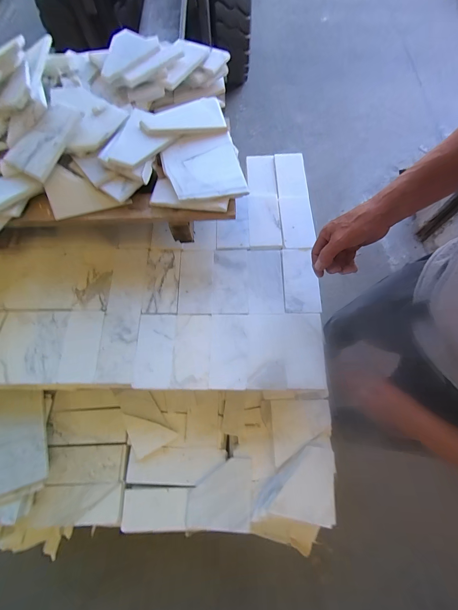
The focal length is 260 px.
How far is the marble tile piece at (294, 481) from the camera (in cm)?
57.6
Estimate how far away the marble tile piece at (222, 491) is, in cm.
58.1
